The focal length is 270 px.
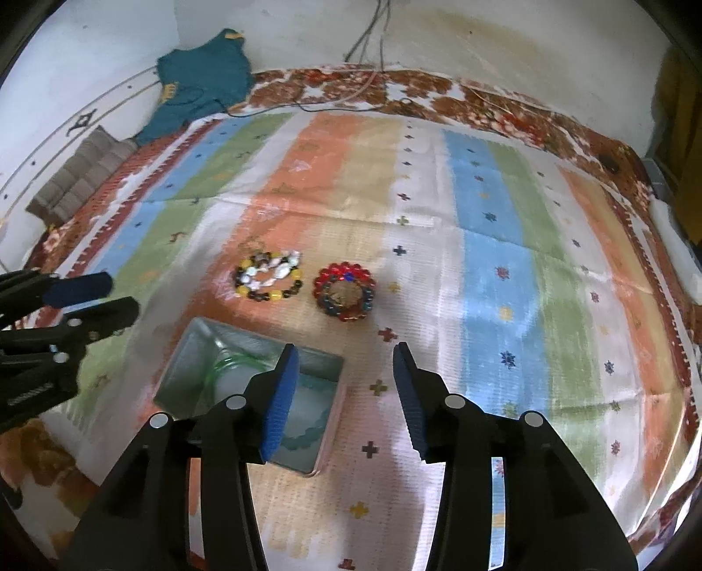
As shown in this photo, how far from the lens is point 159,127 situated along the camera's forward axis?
596 millimetres

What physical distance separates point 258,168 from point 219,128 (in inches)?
12.54

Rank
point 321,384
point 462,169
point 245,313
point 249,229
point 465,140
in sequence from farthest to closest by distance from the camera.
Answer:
1. point 465,140
2. point 462,169
3. point 249,229
4. point 245,313
5. point 321,384

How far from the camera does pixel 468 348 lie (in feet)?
0.846

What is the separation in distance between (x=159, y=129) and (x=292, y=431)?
936 mm

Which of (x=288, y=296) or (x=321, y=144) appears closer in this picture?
(x=288, y=296)

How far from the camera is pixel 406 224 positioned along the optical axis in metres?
0.355

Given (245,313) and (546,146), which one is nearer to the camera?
(245,313)

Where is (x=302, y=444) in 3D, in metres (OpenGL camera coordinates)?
(-0.041, -0.136, -0.204)

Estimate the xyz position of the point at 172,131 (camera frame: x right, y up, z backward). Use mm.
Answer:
(-562, 491, -608)

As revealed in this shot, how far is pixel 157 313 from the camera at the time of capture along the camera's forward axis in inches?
10.58

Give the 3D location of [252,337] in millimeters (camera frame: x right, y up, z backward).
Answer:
(-78, -41, -205)

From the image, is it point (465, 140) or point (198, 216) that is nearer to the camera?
point (198, 216)

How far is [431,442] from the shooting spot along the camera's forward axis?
6.5cm

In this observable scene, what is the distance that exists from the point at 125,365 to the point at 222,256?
0.192 metres

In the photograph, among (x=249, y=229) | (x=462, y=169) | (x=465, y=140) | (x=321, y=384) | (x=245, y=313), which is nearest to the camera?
(x=321, y=384)

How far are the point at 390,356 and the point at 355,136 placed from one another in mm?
464

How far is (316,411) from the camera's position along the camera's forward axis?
219mm

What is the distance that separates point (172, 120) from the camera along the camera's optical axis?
23.85 inches

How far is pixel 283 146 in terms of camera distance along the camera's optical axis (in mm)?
489

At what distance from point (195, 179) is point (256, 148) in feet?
0.472

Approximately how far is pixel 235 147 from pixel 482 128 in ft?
2.100

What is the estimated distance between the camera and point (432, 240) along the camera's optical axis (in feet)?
1.107
